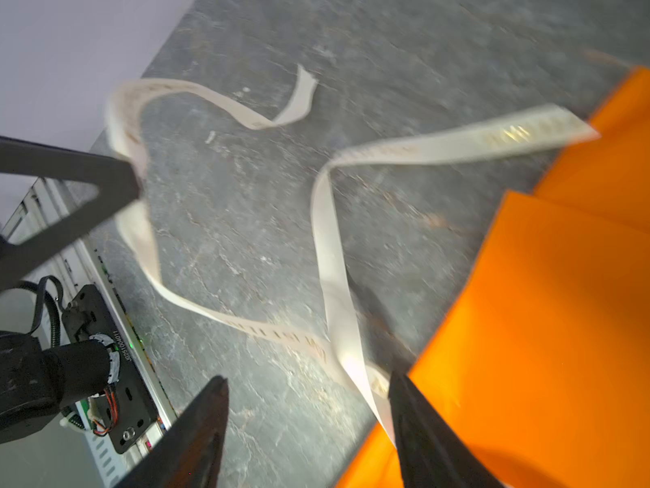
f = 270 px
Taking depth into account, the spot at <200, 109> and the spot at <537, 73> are 0.352 metres apart.
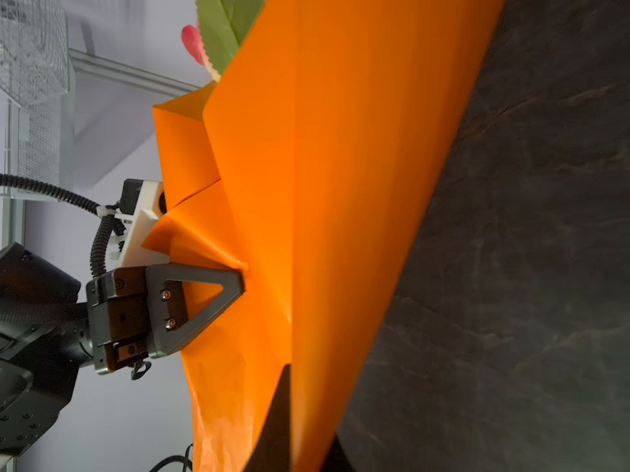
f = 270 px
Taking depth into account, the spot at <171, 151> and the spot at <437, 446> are 0.249 metres apart.
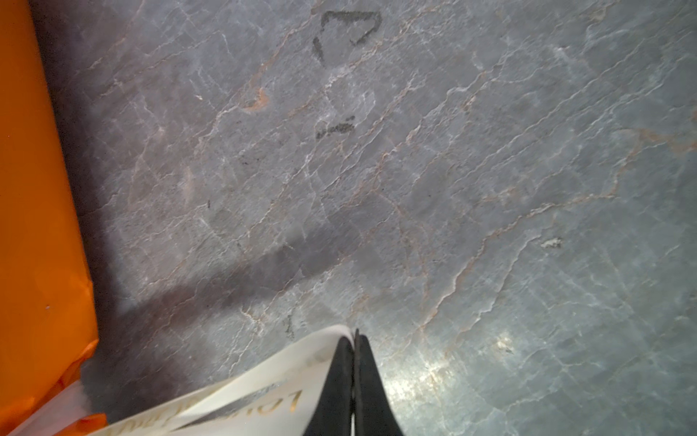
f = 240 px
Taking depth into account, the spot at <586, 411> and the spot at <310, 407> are 0.148 metres apart.
